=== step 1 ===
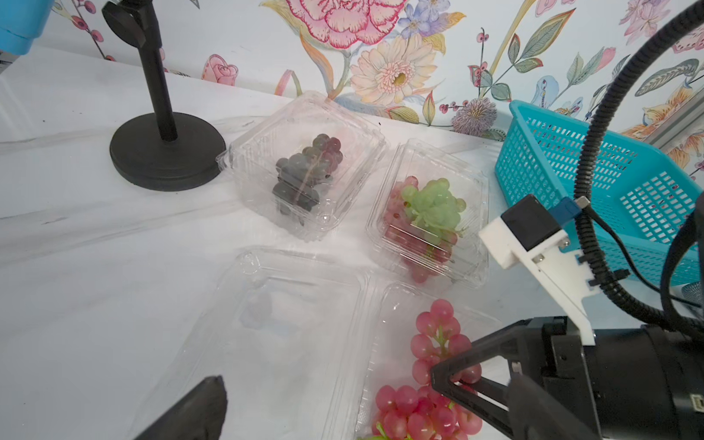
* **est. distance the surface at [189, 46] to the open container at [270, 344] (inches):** 15.8
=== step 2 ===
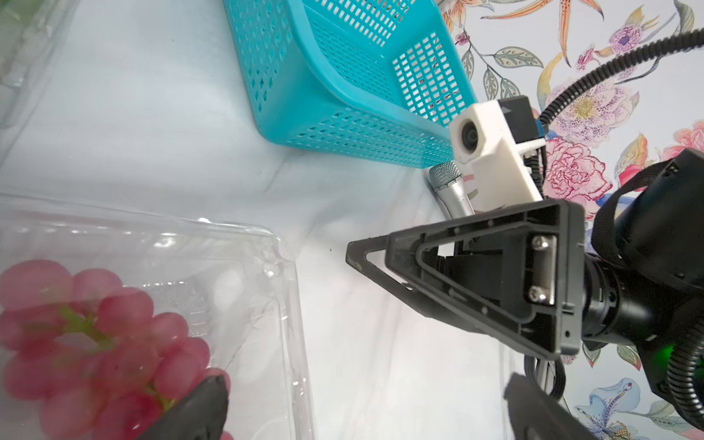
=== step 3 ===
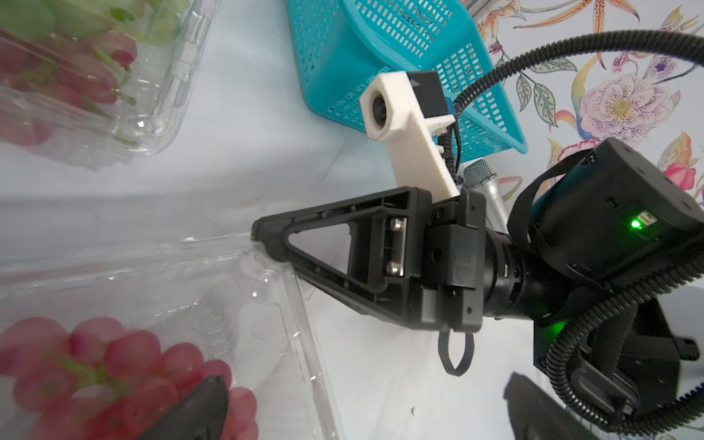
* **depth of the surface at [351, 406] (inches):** 8.0
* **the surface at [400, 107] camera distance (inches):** 6.4
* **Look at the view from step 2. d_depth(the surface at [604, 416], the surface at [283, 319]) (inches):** 13.1
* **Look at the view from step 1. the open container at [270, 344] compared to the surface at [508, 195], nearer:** open container at [270, 344]
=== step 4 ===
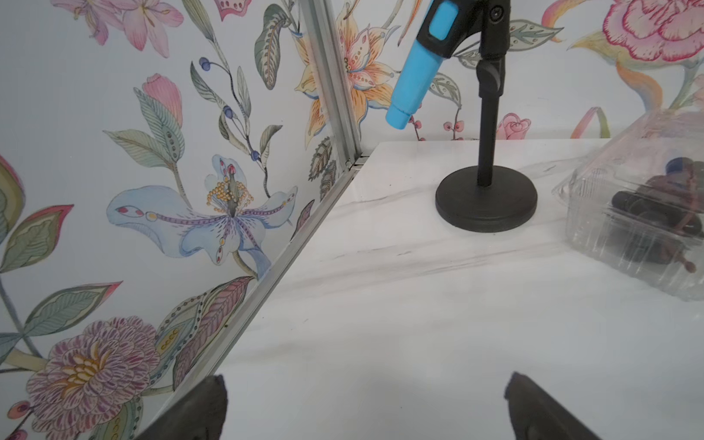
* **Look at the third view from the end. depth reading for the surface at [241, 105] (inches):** 9.7
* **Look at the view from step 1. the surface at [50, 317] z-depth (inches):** 9.0
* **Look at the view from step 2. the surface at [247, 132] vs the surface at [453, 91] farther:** surface at [453, 91]
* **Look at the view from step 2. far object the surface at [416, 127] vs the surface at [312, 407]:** surface at [416, 127]
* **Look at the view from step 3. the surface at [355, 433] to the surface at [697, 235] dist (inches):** 8.3
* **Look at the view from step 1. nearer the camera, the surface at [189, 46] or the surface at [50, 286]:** surface at [50, 286]
